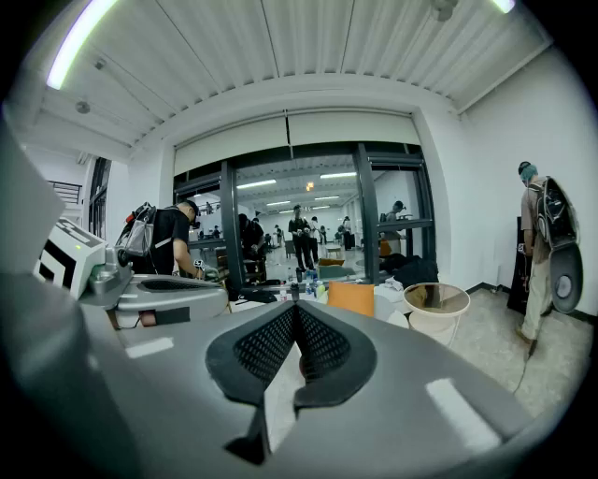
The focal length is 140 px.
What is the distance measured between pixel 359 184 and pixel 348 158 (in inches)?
91.89

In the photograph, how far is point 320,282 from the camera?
131.5cm

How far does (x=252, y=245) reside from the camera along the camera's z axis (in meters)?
2.318

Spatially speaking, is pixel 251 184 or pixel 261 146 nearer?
pixel 261 146

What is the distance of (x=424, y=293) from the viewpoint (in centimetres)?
111.0

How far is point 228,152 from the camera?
4.842ft

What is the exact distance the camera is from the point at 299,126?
1.411 metres

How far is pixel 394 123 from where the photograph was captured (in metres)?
1.308

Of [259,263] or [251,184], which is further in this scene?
[251,184]

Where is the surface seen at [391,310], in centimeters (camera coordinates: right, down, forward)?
(77.5, 61.3, 97.9)

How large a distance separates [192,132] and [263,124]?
1030 millimetres

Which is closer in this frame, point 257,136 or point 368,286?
point 368,286

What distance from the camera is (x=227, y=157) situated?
147.8 cm

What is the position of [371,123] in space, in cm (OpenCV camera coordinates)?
(89.3, -138.4, 133.7)

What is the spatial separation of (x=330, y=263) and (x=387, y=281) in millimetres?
863

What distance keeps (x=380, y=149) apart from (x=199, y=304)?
2.085 metres

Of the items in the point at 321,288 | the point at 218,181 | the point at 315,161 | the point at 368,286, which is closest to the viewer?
the point at 368,286

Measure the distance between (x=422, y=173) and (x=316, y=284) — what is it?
193.8 cm

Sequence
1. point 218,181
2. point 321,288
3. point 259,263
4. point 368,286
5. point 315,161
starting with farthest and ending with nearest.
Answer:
point 315,161 → point 259,263 → point 218,181 → point 321,288 → point 368,286

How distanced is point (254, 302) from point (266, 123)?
2.086 m

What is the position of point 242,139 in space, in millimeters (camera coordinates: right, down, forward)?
(-675, -1174, 1460)

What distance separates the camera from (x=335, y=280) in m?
1.771

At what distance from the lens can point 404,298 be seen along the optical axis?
99.2cm
